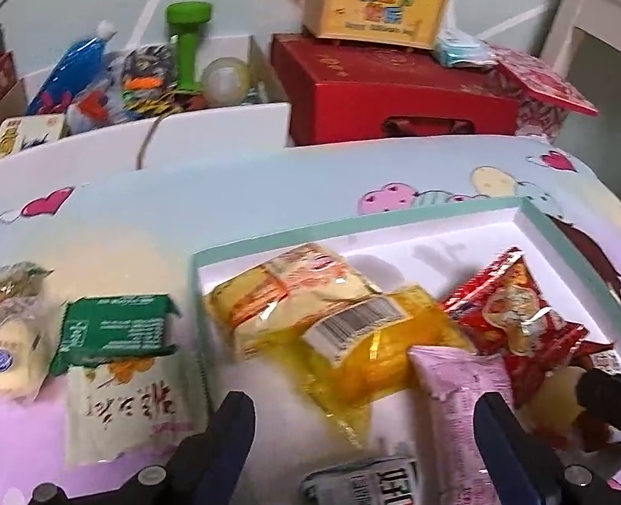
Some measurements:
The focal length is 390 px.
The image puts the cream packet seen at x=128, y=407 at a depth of 18.1 cm.
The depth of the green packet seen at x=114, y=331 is 20.5 cm.
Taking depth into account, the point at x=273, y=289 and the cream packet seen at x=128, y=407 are 10.2 cm apart.
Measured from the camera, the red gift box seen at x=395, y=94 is 45.6 cm away.
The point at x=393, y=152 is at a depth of 41.0 cm.
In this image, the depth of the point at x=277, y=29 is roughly 58.8 cm.
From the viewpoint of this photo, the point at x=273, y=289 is 20.8 cm away.
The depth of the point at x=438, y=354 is 18.6 cm.
